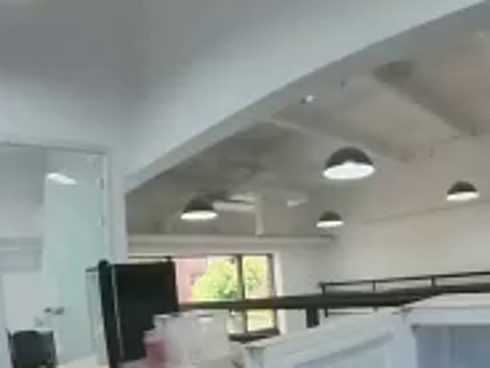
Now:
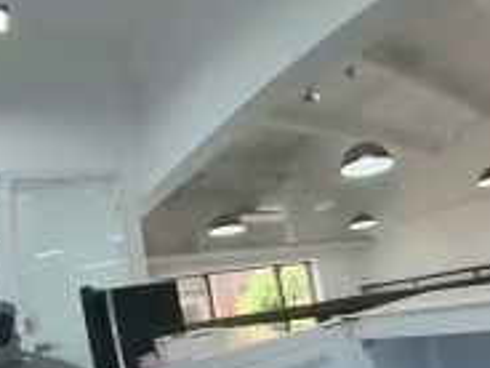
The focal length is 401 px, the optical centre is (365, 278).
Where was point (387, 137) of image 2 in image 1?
[368, 143]
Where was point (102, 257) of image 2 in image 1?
[84, 229]
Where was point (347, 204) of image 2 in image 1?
[317, 201]
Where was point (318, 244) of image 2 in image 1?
[284, 237]
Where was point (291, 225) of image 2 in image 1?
[262, 217]
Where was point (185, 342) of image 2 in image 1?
[186, 322]
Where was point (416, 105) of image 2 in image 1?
[398, 116]
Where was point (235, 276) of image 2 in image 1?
[195, 261]
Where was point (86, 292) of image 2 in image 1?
[102, 265]
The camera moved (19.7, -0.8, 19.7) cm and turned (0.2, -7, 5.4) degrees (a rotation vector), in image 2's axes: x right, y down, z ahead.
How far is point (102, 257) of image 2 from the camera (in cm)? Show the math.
In image 1: (84, 229)
Lens distortion: too large to triangulate
Estimated depth: about 293.0 cm
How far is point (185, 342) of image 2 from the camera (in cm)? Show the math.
In image 1: (186, 322)
Lens distortion: too large to triangulate
Estimated depth: about 158.3 cm
